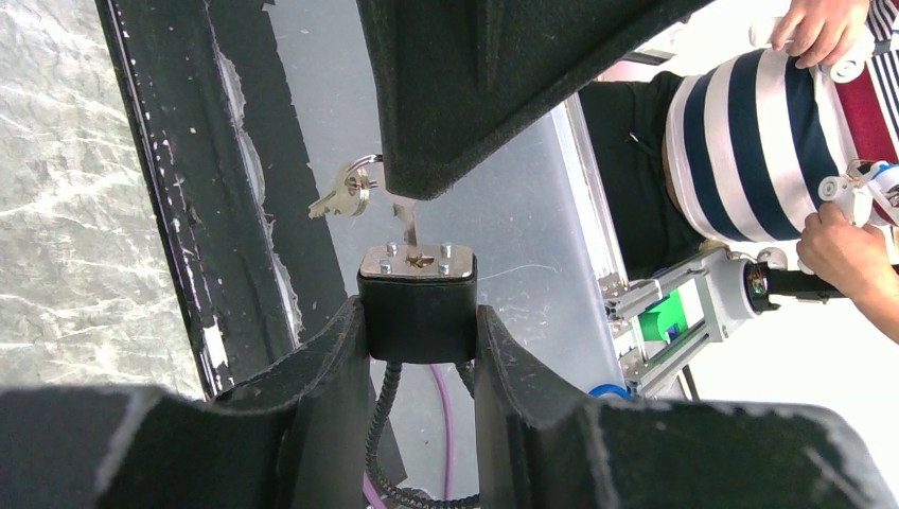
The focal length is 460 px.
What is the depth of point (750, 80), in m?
0.811
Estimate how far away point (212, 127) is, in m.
0.359
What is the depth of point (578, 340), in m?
0.607
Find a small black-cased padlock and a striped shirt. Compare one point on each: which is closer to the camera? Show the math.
Small black-cased padlock: at (417, 280), depth ≈ 12.1 cm
Striped shirt: at (751, 170), depth ≈ 78.0 cm
Depths: 12.1 < 78.0
Closer: small black-cased padlock
